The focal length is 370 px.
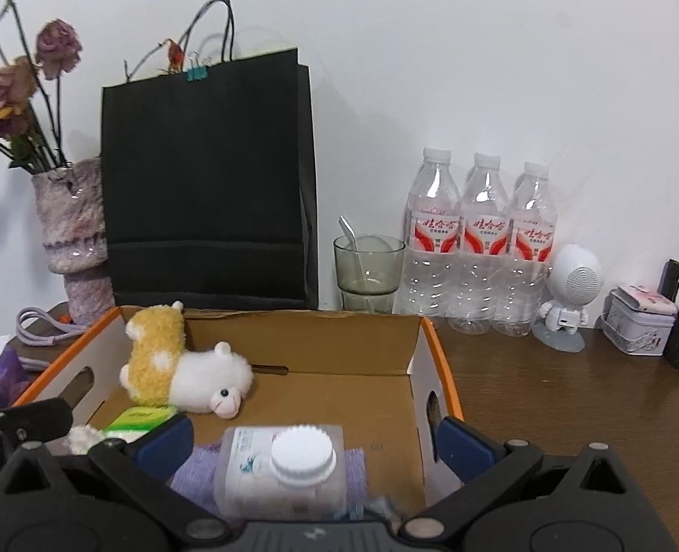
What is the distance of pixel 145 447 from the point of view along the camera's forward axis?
0.088 metres

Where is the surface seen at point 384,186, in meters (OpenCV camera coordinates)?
(0.058, -0.116, 0.471)

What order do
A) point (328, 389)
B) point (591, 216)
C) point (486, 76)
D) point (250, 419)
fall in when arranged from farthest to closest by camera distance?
point (591, 216), point (486, 76), point (328, 389), point (250, 419)

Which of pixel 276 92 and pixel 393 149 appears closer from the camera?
pixel 276 92

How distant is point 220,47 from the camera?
0.419m

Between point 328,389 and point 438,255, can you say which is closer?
point 328,389

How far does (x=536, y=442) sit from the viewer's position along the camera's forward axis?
282 mm

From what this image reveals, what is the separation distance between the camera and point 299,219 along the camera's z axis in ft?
1.212

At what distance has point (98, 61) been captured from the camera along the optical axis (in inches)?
16.75

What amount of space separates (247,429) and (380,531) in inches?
8.33

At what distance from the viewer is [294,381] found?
36.5 centimetres

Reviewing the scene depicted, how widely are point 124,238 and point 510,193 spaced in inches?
19.11

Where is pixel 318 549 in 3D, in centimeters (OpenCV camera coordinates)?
(-0.3, 4.1, 4.6)

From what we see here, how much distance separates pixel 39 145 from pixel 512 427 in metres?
0.638

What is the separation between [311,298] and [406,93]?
0.921 feet

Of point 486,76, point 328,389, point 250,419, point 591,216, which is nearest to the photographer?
point 250,419

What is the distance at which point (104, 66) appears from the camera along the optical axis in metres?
0.430

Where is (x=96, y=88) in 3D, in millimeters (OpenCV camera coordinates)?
(-370, -314, 443)

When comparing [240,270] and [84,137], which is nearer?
[240,270]

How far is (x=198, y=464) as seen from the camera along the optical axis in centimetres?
24.0

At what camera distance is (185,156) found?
1.216ft

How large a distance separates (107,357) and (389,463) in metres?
0.301

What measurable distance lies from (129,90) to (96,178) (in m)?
0.135
